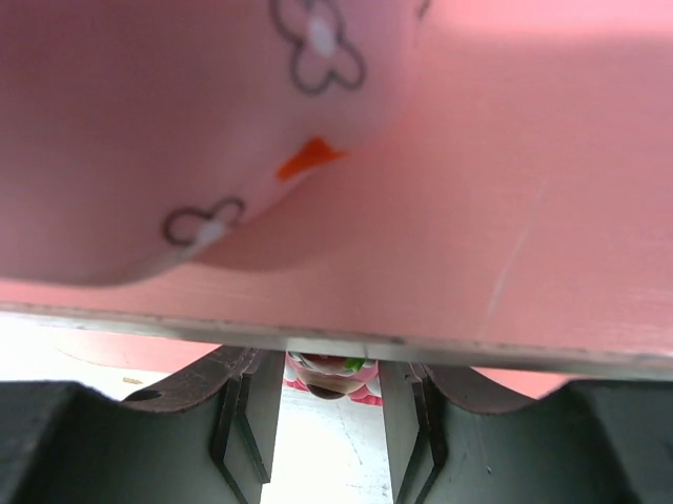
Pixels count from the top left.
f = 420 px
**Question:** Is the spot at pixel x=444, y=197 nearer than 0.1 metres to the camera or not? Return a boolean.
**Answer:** true

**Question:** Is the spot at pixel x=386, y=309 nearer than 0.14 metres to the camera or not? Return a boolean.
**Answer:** true

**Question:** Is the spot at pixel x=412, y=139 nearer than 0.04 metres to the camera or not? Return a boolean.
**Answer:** false

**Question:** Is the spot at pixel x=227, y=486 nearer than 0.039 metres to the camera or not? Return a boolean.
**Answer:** false

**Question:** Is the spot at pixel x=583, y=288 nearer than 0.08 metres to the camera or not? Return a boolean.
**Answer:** true

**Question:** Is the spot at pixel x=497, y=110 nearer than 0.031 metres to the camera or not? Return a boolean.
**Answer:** false

